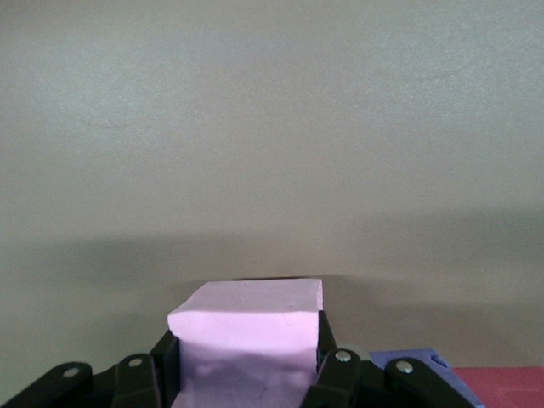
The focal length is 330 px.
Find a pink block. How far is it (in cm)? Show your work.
Location: (248, 333)
Endpoints: (181, 343), (316, 343)
Apparent span = 316 - 181 = 135 px
True span ≈ 5.1 cm
Distance from the camera = focal length · true span / apparent span = 330 · 5.1 / 135 = 12.5 cm
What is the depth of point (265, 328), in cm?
12.0
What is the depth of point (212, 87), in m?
0.197
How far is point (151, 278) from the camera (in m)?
0.217
